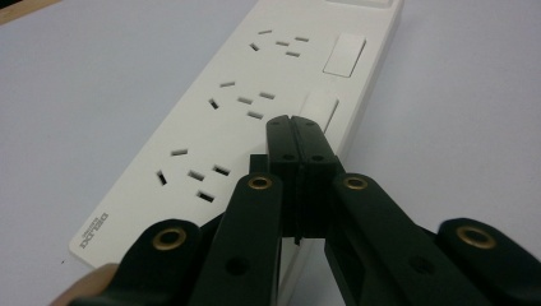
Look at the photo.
**Question:** Given the rocker switch @ (322, 110) and the spot at pixel (37, 221), return the one farther from the camera.
**Answer:** The spot at pixel (37, 221).

**Question:** What's the range from the camera to the strip @ (255, 109)?
**Answer:** 0.131 m.

**Question:** What distance separates the spot at pixel (459, 153) from the camera?
**Answer:** 0.132 m.

**Question:** Which one is less deep in the scene, the spot at pixel (72, 26) or the spot at pixel (531, 149)?
**Answer:** The spot at pixel (531, 149).

**Question:** Is the spot at pixel (503, 46) set back farther from the camera than the spot at pixel (98, 18)? Write 1 for yes and 0 for no.
**Answer:** 0

